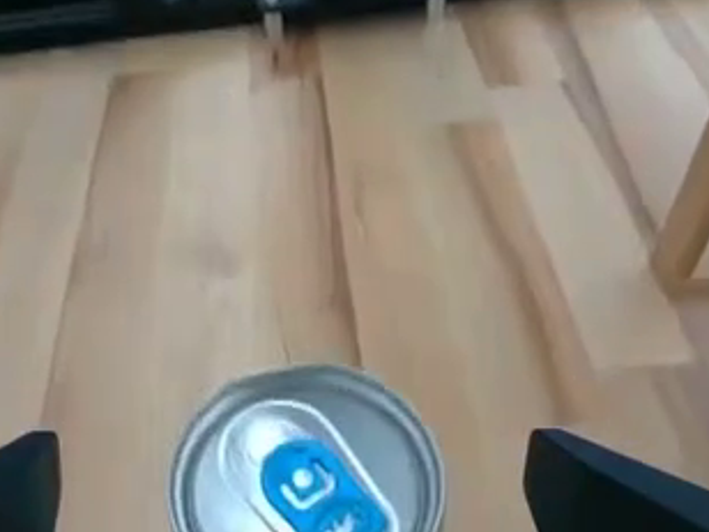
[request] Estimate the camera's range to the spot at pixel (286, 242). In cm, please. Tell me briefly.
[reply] Close to 37.4 centimeters.
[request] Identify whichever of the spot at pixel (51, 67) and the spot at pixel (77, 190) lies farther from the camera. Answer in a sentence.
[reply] I think the spot at pixel (51, 67).
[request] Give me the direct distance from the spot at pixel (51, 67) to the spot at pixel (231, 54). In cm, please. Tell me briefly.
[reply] Looks like 12.5 centimeters.
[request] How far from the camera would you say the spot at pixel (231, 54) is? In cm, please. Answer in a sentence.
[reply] The camera is 50.0 centimeters from the spot at pixel (231, 54).
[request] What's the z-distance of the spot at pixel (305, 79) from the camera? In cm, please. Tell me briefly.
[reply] About 47.6 centimeters.
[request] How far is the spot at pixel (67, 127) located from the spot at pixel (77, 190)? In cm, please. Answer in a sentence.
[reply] It's about 6.4 centimeters.
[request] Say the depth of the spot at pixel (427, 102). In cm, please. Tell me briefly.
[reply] About 45.5 centimeters from the camera.
